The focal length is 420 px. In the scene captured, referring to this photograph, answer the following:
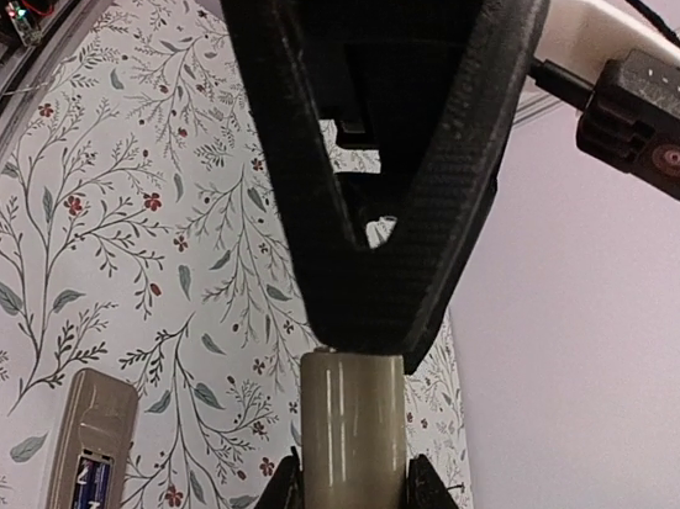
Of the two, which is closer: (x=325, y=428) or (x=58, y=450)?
(x=325, y=428)

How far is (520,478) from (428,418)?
7.86 inches

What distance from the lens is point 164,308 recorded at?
0.32 meters

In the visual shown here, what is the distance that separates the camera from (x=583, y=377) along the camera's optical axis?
0.56m

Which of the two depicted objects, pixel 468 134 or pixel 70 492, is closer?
pixel 468 134

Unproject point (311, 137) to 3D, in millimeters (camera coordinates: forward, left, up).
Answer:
(67, 5, 19)

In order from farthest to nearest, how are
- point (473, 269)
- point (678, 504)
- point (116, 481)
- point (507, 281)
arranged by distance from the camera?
point (473, 269) → point (507, 281) → point (678, 504) → point (116, 481)

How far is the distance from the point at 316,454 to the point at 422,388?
53.8 cm

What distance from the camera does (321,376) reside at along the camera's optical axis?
0.09m

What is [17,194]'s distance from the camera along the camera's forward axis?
0.808ft

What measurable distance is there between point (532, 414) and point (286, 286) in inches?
17.83

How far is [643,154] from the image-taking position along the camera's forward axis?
110mm

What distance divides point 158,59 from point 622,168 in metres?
0.46

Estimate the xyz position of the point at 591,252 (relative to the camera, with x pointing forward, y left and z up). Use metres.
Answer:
(0.622, -0.423, 0.005)

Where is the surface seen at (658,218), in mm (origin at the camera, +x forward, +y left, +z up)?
(556, -525, 60)

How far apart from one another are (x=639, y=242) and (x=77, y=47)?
808 millimetres

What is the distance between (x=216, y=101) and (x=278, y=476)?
1.540 feet

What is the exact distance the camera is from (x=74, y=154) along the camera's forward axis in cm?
29.6

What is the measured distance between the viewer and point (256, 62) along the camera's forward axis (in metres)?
0.07

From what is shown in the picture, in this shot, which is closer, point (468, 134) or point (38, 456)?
point (468, 134)

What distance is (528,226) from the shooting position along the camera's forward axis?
71.6 cm

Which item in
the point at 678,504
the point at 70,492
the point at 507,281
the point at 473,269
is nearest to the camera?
the point at 70,492

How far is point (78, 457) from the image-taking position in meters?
0.20
